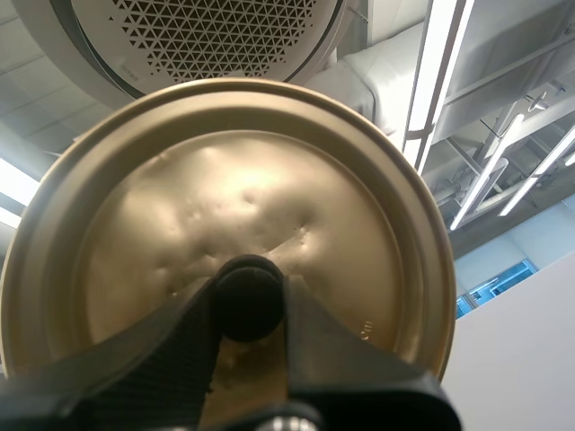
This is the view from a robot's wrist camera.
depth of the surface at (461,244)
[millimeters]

5834 millimeters.

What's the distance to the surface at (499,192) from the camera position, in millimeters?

5490 millimeters.

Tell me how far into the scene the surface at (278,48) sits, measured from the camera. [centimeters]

98.1 centimeters.

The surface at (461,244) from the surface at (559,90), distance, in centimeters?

286.1 centimeters.

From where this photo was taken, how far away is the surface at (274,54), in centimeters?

98.9 centimeters.

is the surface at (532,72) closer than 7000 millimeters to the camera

Yes.

